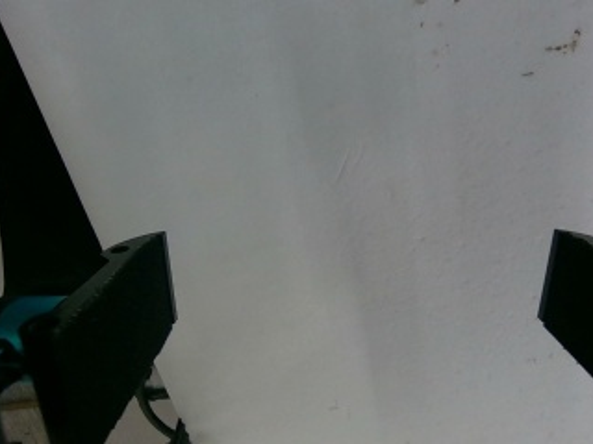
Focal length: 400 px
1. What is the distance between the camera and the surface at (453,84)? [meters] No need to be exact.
0.18
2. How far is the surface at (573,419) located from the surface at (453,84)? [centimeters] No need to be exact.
21
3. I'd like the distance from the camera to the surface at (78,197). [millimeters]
220
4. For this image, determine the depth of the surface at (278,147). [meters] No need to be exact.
0.19
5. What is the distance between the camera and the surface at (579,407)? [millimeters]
226
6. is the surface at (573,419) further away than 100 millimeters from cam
yes
